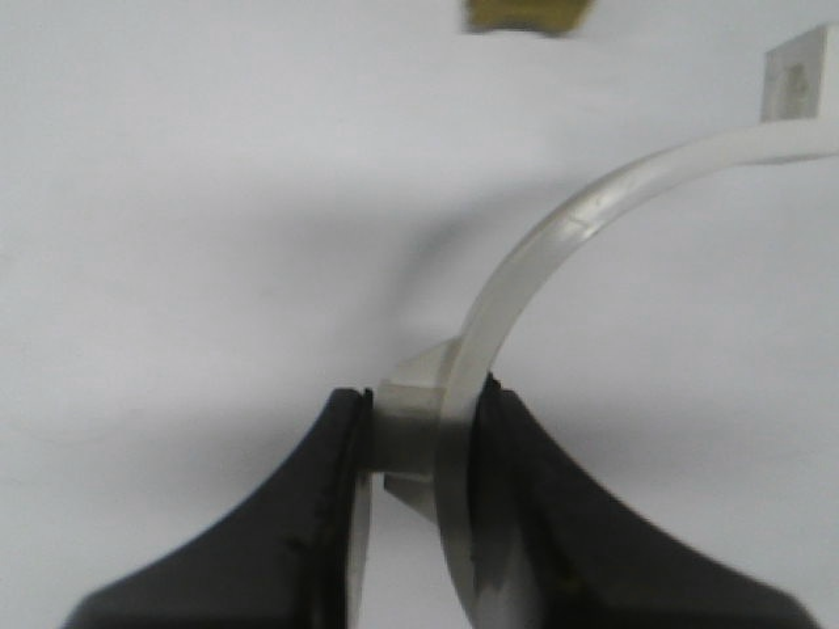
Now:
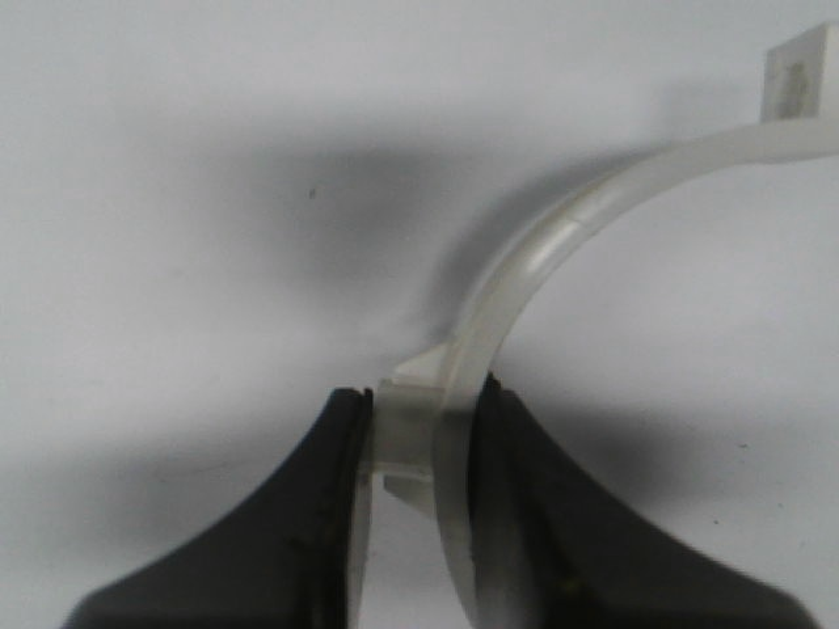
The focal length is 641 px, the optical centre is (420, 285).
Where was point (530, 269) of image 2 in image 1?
moved
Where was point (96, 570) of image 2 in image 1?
[710, 525]
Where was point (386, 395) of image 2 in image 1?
moved
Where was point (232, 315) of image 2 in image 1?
[799, 356]
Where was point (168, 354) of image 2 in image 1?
[760, 381]
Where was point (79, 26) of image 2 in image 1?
[722, 173]
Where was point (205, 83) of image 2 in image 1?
[790, 206]
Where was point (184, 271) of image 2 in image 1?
[772, 327]
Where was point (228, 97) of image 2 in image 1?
[803, 215]
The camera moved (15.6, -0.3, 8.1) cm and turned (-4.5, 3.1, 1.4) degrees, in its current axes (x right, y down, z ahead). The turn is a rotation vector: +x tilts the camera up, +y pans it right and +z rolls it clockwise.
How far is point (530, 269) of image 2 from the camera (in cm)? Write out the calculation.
Match in image 1: it moved, so can't triangulate
Depth: about 11.6 cm
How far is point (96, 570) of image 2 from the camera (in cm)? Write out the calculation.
Match in image 1: (710, 525)
Lens distortion: small
Without the rotation = (710, 525) rotated by (4.5, -3.1, -1.4) degrees = (667, 458)
Parallax in x = 667 - 96 = 571 px
Pixels from centre = 667 - 420 = 247 px
Depth = (focal length * move right - pixels from centre * move ahead) / parallax = (641 * 15.6 - 247 * 8.1) / 571 = (9999.6 - 2000.7) / 571 = 7998.9 / 571 = 14.0 cm
